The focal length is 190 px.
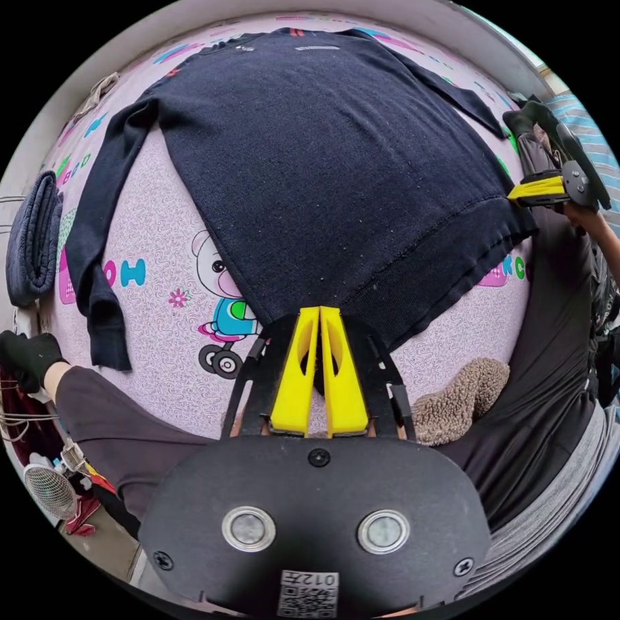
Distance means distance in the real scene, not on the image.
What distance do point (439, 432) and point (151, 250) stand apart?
0.412 meters

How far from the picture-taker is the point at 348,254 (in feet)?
0.608

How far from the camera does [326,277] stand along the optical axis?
187 millimetres

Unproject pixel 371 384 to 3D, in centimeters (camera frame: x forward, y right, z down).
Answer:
(7.4, 2.6, 3.1)

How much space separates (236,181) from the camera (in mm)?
174

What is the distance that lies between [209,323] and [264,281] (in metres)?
0.076

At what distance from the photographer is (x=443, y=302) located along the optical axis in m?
0.197

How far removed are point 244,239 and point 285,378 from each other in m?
0.154

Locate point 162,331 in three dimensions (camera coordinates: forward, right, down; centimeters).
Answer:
(18.8, -17.7, 2.5)

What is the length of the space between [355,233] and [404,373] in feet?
0.554

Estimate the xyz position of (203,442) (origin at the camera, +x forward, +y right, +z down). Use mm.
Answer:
(188, -139, 170)

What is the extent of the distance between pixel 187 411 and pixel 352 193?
32.5 cm

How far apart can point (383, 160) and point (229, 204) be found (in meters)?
0.186

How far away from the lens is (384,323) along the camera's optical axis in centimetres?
19.3

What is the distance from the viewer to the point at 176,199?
0.176 meters

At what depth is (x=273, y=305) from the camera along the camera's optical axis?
0.187m

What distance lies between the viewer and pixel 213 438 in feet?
0.649

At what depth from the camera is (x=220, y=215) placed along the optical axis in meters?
0.177
